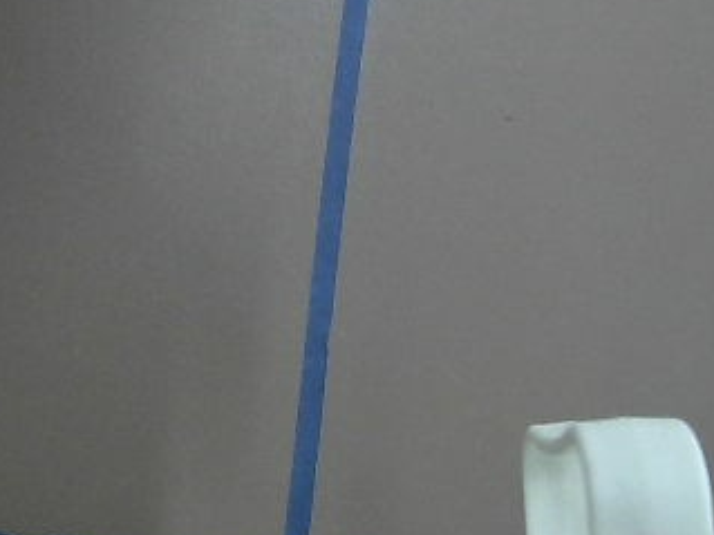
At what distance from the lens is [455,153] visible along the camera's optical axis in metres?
0.42

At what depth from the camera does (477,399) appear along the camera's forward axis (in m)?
0.41

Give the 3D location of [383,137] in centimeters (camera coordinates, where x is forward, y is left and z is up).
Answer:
(40.6, -1.0, 5.0)

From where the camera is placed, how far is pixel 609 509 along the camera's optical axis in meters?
0.18

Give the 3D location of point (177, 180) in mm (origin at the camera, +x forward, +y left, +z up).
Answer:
(369, 63, 31)

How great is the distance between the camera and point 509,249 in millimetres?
427

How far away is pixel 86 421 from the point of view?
1.139ft

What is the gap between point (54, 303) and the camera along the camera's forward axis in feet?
1.14

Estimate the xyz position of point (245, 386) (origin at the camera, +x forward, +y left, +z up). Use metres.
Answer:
(0.372, 0.040, -0.043)

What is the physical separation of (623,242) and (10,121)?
10.09 inches

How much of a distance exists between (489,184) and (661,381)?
0.12 metres

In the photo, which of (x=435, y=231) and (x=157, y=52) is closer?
(x=157, y=52)

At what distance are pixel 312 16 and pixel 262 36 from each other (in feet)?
0.07

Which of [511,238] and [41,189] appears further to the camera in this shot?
[511,238]

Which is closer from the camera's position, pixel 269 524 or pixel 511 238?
pixel 269 524

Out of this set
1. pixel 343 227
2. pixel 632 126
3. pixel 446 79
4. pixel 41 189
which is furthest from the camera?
pixel 632 126

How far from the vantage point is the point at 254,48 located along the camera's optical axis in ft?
1.27

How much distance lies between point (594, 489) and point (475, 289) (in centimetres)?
23.8

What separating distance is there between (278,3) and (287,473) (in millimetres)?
174

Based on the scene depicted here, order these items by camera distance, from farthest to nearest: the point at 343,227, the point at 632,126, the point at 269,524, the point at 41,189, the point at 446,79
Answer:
the point at 632,126 → the point at 446,79 → the point at 343,227 → the point at 269,524 → the point at 41,189

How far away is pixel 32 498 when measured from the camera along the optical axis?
337 millimetres

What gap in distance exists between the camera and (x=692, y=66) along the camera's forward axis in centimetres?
47.9

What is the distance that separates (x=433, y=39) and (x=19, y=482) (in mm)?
230
